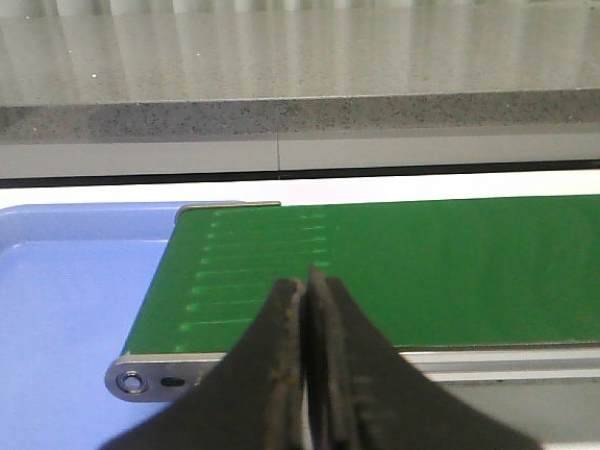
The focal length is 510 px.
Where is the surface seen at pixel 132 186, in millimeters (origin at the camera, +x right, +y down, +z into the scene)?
(-190, -43, 582)

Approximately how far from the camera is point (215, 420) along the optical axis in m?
0.065

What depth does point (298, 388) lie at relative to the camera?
0.267ft

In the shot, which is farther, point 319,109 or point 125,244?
point 319,109

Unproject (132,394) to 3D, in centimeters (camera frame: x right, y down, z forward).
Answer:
(-8.4, 8.5, 26.6)

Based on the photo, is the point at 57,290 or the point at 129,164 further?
the point at 129,164

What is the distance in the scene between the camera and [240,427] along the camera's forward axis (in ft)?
0.207

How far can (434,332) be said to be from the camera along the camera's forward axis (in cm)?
26.7

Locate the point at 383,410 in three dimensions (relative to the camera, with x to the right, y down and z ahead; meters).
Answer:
(0.011, 0.024, 0.068)

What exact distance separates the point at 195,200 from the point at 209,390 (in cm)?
48.4

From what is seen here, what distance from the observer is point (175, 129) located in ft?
1.820

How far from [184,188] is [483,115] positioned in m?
0.336

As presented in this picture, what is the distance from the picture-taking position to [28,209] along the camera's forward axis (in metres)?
0.472

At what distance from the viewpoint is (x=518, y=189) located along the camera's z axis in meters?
0.513

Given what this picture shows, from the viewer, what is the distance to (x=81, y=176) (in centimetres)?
59.7

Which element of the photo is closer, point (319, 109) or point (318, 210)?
point (318, 210)

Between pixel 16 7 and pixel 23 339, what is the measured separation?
0.862 meters

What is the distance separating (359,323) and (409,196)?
43.9 cm

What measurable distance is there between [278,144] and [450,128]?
0.190m

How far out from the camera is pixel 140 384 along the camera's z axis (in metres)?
0.263

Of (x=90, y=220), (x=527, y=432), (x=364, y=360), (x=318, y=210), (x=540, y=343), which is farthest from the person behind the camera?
(x=90, y=220)

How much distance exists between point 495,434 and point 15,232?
0.497m

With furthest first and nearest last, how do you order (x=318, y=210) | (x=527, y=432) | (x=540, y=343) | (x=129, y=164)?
(x=129, y=164) → (x=318, y=210) → (x=527, y=432) → (x=540, y=343)
